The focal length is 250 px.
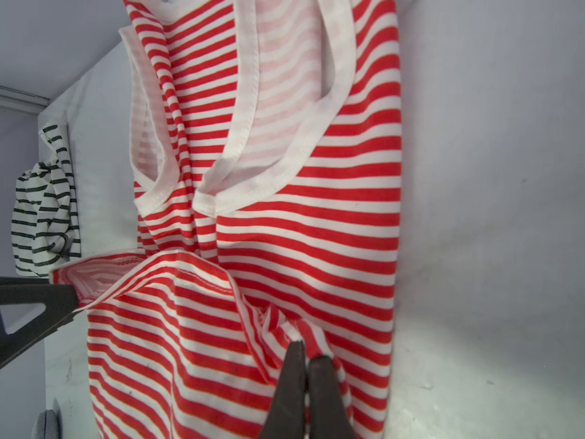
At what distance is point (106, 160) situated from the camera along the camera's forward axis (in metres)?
0.298

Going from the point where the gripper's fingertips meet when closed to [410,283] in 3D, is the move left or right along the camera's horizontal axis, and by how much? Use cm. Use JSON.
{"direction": "right", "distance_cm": 4.6}

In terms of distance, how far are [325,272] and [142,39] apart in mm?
206

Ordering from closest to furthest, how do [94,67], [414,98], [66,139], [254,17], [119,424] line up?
[414,98], [254,17], [119,424], [94,67], [66,139]

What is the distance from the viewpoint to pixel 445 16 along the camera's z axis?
0.091 metres

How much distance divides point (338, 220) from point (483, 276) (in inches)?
2.29

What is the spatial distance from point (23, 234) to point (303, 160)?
0.522 metres

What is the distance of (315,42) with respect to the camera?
4.43 inches

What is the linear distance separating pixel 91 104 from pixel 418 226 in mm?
400

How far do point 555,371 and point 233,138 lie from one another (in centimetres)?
16.6

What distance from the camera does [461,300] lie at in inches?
3.63

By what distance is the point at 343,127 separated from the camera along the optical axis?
110mm

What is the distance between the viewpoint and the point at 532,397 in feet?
0.266

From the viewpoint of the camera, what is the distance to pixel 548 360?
0.078m

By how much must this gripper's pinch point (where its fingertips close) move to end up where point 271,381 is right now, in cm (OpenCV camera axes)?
(-1.4, 2.6, 2.7)

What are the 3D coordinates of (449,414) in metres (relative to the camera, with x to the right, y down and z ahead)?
(0.062, 0.072, 0.096)

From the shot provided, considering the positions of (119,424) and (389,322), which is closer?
(389,322)

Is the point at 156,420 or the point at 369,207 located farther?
the point at 156,420

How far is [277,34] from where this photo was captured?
4.98 inches

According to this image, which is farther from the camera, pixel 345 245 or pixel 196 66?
pixel 196 66

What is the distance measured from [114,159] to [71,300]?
171mm

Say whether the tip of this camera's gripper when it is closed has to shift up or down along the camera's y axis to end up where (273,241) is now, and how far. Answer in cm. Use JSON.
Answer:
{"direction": "up", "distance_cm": 3.7}

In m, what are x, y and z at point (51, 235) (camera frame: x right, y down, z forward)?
(-0.318, 0.020, 0.343)

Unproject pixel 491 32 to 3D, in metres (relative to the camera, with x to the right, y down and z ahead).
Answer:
(0.071, -0.062, 0.083)

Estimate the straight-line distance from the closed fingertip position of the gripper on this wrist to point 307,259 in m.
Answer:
0.040

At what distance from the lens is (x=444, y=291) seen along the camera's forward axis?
0.096m

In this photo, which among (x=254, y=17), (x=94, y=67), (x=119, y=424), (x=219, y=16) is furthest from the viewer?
(x=94, y=67)
